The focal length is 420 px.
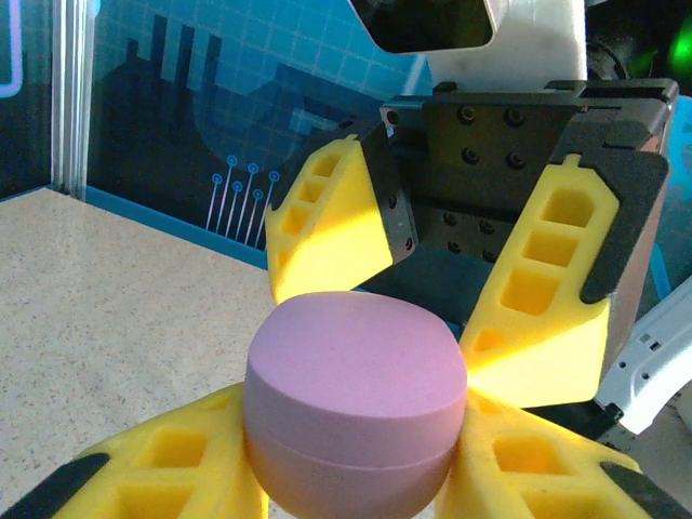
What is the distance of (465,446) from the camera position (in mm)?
64

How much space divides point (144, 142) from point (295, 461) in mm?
747

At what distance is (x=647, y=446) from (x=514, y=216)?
2.132 ft

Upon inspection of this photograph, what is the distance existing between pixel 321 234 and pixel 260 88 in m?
0.561

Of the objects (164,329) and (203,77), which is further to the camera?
(203,77)

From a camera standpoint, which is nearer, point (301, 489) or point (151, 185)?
point (301, 489)

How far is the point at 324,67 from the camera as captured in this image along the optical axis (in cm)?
60.3

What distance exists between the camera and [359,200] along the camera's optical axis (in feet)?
0.498

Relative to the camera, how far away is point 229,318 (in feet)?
1.786

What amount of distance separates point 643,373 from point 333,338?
381 mm

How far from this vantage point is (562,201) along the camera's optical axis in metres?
0.102

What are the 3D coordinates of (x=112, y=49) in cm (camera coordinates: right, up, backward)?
(-35.8, 32.2, -63.9)

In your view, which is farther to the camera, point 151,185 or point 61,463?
point 151,185

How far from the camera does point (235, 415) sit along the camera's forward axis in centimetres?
7.1

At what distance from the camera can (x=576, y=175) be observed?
0.101 m

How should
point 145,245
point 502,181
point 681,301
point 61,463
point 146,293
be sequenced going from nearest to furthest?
1. point 502,181
2. point 61,463
3. point 681,301
4. point 146,293
5. point 145,245

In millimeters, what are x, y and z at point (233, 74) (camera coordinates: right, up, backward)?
(-169, 277, -627)

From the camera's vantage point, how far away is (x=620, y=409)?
0.348 metres

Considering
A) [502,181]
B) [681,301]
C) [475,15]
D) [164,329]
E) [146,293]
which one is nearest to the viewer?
[475,15]

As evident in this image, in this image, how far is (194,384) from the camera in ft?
1.432

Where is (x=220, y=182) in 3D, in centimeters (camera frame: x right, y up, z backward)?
(-21.0, 12.8, -70.1)

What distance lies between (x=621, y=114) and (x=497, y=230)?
0.058 meters

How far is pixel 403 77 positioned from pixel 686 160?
0.400 meters
